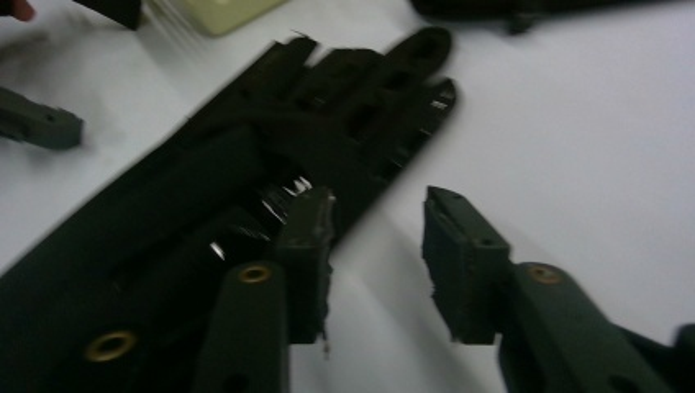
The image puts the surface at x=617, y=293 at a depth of 11.4 centimeters.
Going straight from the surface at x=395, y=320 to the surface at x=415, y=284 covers 1.4 centimeters.
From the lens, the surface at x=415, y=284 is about 12.3 centimeters away.
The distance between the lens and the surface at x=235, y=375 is 4.8 centimeters.
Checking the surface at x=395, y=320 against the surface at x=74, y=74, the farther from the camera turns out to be the surface at x=74, y=74.
